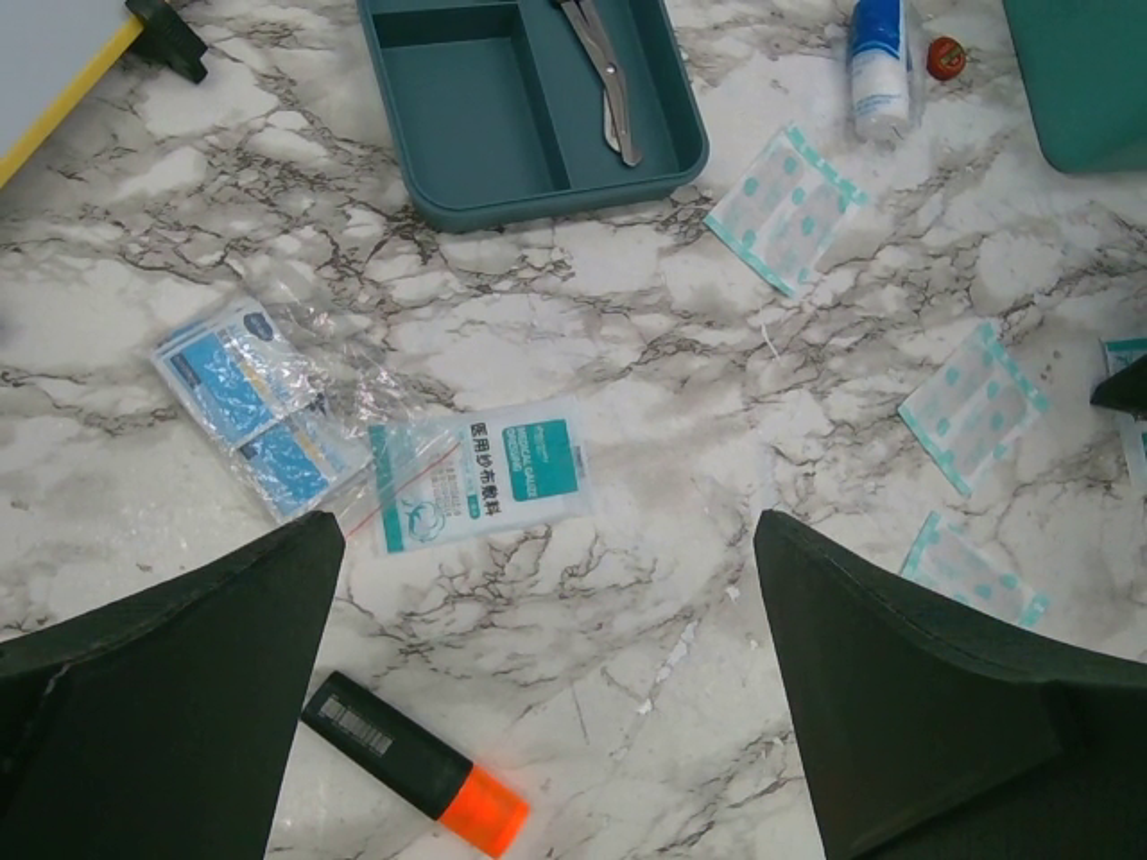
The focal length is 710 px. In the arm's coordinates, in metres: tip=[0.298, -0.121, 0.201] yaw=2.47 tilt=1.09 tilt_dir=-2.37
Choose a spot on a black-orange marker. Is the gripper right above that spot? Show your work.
Black-orange marker: pixel (388, 744)
Where the gripper would land: (465, 558)
Gap right in the image ≈ -0.031 m
Gap up in the image ≈ -0.078 m
Image right, in the arm's axes = (cos(yaw), sin(yaw)) = (cos(2.47), sin(2.47)) = (-0.783, 0.622)
Image up, in the arm's axes = (-sin(yaw), cos(yaw)) = (-0.622, -0.783)
Move = gap right × image right + gap up × image up = -0.031 × (-0.783, 0.622) + (-0.078) × (-0.622, -0.783) = (0.073, 0.042) m
Goal = tip + move = (0.298, -0.121) + (0.073, 0.042) = (0.371, -0.079) m
Length of the move = √(0.073² + 0.042²) = 0.084 m
Lined up (within 0.02 m)? 0.084 ≥ 0.02, so no
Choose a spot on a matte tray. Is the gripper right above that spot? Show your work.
Matte tray: pixel (491, 85)
Where the gripper would land: (465, 558)
Gap right in the image ≈ 0.004 m
Gap up in the image ≈ 0.242 m
Image right, in the arm's axes = (cos(yaw), sin(yaw)) = (cos(2.47), sin(2.47)) = (-0.783, 0.622)
Image up, in the arm's axes = (-sin(yaw), cos(yaw)) = (-0.622, -0.783)
Move = gap right × image right + gap up × image up = 0.004 × (-0.783, 0.622) + 0.242 × (-0.622, -0.783) = (-0.154, -0.187) m
Goal = tip + move = (0.298, -0.121) + (-0.154, -0.187) = (0.144, -0.308) m
Length of the move = √((-0.154)² + (-0.187)²) = 0.242 m
Lined up (within 0.02 m)? 0.242 ≥ 0.02, so no
